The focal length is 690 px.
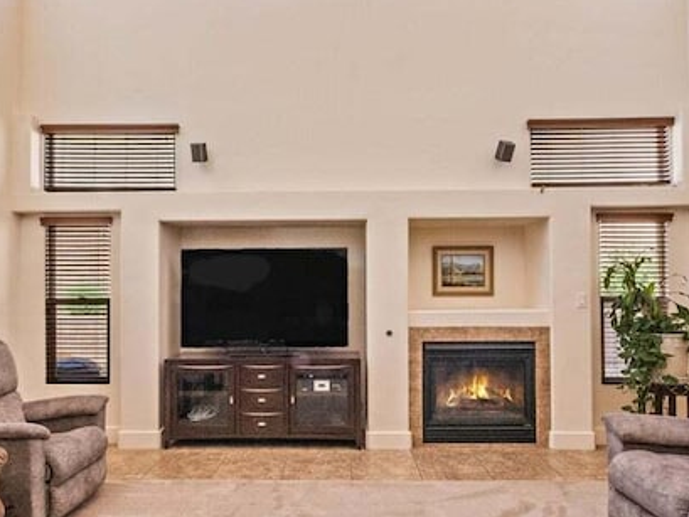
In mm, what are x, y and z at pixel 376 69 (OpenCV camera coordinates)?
(273, -1636, 5980)

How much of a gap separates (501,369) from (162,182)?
10.9 ft

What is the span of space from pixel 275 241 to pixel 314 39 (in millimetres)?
1808

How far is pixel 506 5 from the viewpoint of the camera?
6024 mm

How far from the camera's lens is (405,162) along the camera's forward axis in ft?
19.5

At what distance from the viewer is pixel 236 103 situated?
5943 millimetres

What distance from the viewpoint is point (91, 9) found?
19.5 feet

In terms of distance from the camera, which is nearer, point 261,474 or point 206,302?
point 261,474

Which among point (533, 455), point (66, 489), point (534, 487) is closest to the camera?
point (66, 489)

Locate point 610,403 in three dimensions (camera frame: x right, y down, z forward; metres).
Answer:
(2.29, 1.25, 6.03)

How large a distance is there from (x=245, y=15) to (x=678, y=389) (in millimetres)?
4601

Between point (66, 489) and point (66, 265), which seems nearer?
point (66, 489)

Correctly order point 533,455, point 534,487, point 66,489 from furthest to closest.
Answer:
point 533,455 → point 534,487 → point 66,489

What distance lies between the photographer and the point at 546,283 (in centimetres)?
583

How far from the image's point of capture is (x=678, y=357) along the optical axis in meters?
5.18

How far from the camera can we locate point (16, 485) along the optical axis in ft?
11.5

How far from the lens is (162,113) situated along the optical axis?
5.93m

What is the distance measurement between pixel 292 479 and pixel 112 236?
8.70 ft

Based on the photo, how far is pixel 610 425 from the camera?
3833 mm

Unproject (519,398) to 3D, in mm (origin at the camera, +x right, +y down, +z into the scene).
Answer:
(1480, 1185, 5903)

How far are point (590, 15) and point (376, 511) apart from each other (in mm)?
4516

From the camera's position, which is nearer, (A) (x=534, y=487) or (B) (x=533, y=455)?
(A) (x=534, y=487)

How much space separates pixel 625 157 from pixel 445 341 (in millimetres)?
2228
